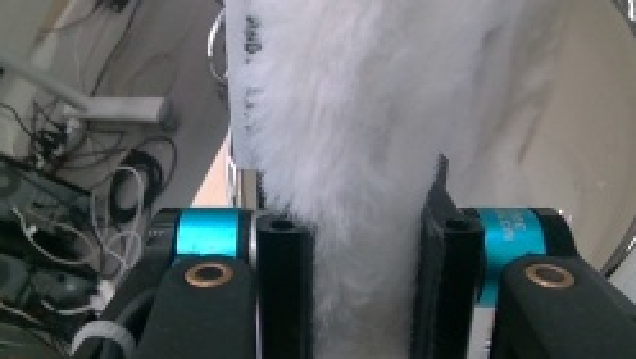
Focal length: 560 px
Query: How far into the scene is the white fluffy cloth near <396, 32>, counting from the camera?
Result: about 86 mm
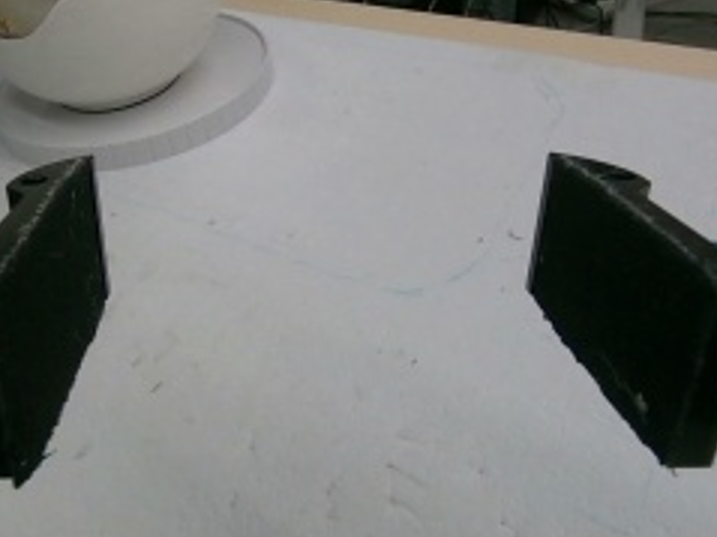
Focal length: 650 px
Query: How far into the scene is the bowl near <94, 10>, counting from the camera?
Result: about 273 mm
